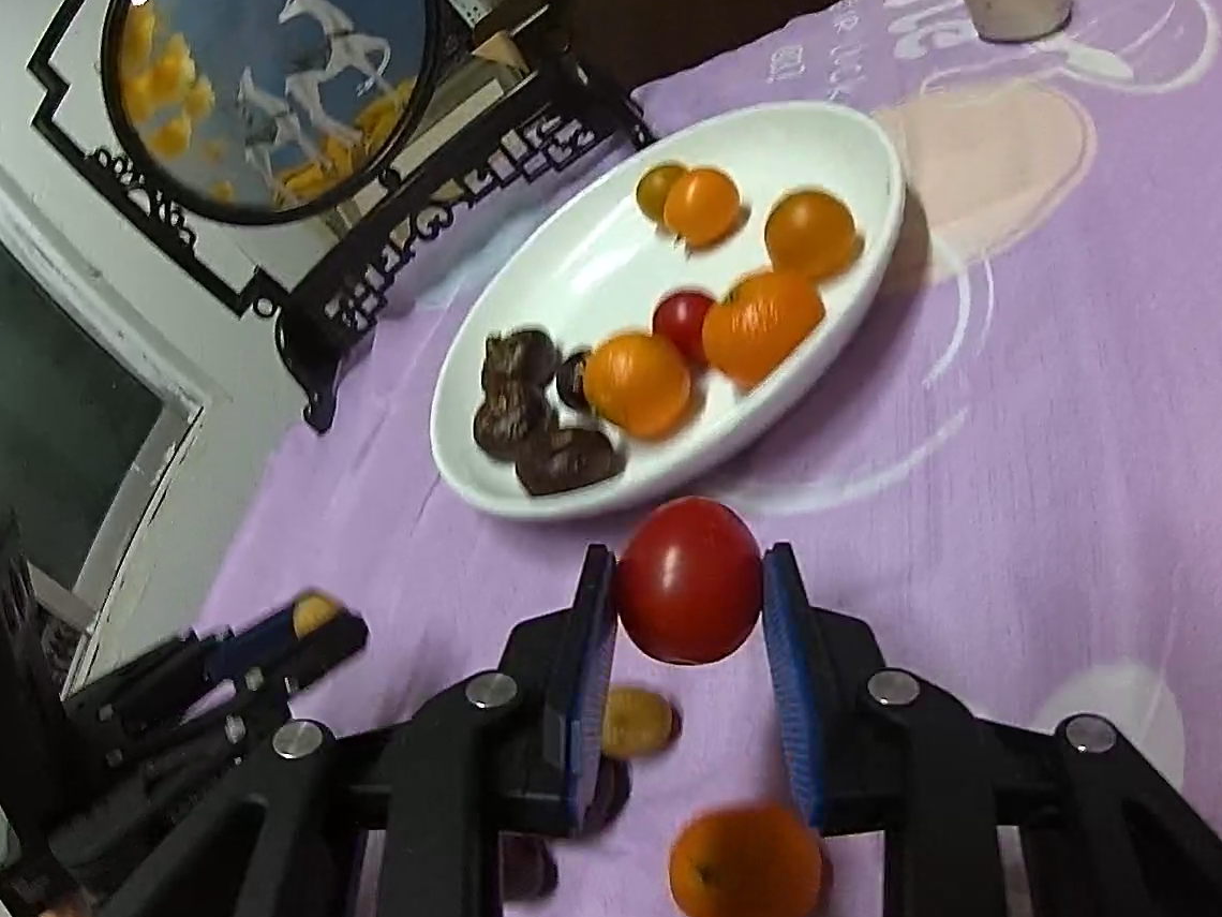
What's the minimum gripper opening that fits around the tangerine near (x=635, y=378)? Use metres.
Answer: 0.042 metres
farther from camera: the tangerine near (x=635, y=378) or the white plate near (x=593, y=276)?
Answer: the white plate
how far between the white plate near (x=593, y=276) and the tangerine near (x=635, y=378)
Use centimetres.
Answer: 15.8 centimetres
